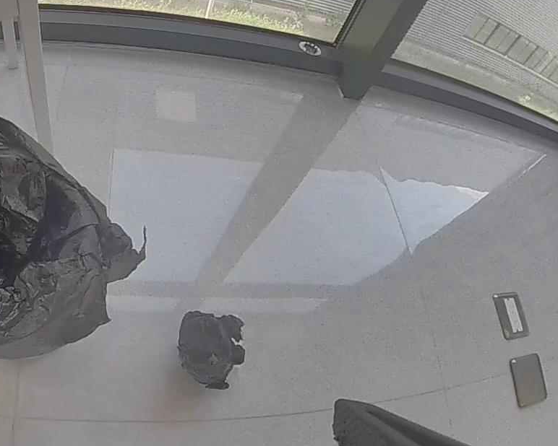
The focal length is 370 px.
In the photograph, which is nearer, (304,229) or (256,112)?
(304,229)

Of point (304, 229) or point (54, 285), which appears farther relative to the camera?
point (304, 229)

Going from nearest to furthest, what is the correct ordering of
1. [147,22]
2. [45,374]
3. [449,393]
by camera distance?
[45,374] → [449,393] → [147,22]

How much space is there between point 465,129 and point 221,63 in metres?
0.884

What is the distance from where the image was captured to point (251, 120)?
894 mm

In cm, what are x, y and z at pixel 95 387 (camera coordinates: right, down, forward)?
(-26.0, 25.1, 48.1)

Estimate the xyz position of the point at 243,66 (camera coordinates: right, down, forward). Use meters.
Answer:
(-0.081, -0.430, 0.997)

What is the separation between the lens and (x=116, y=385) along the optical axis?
1.628ft

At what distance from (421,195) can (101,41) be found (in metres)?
0.919

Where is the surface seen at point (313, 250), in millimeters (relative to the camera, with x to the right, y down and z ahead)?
(69, 55, 771)

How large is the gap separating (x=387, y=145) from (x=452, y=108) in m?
0.480

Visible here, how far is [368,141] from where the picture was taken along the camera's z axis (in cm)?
103.1

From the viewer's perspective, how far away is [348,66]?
1074 millimetres

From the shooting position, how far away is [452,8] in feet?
3.485

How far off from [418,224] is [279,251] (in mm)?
403

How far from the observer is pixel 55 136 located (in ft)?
2.160

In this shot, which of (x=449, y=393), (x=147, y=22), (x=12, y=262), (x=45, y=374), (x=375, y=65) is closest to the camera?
(x=12, y=262)

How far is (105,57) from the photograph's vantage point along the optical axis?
0.828 meters

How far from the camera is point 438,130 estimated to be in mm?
1220

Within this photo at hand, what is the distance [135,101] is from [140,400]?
24.98 inches

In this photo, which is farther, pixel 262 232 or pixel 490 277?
pixel 490 277

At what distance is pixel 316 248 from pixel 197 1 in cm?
70.3

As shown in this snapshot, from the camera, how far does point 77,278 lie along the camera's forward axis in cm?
32.3
